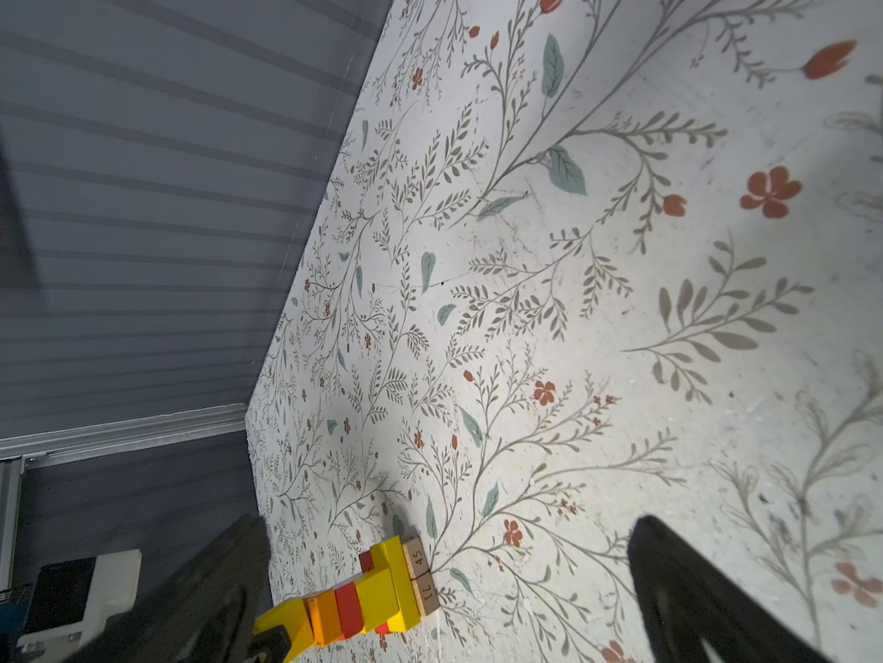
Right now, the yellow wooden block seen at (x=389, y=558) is 9.6 inches from the gripper tips.
